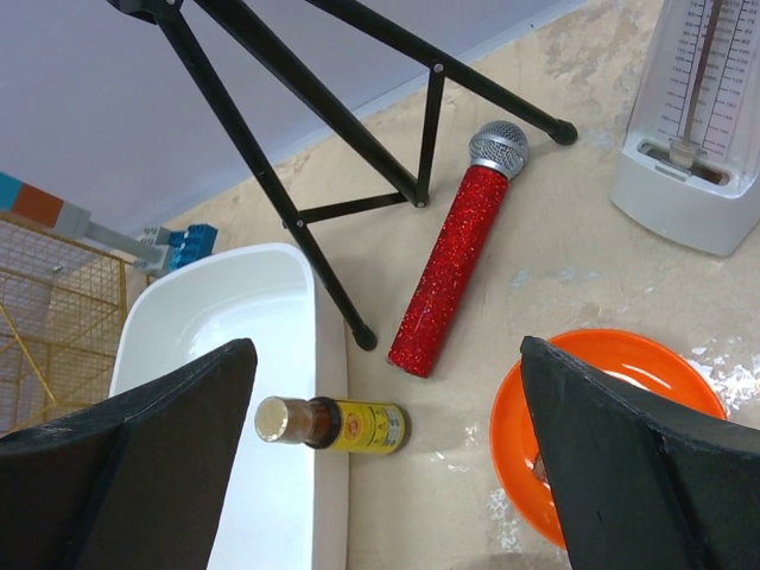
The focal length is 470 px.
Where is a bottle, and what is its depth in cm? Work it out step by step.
Location: (321, 422)
Opposite edges: (330, 449), (334, 400)
Size in the image = √((334 − 330)² + (449 − 400)²) = 49 px
Real size ≈ 3.3 cm
Distance = focal length × real size ÷ size in the image = 470 × 3.3 ÷ 49 = 31.7 cm
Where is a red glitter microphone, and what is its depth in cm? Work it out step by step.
Location: (500, 143)
Opposite edges: (400, 367), (510, 123)
Size in the image = √((510 − 400)² + (367 − 123)²) = 268 px
Real size ≈ 22.2 cm
Distance = focal length × real size ÷ size in the image = 470 × 22.2 ÷ 268 = 38.9 cm
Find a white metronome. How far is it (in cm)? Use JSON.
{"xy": [686, 183], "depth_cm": 28.3}
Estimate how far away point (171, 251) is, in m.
0.586
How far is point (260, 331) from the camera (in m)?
0.521
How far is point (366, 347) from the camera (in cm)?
43.7
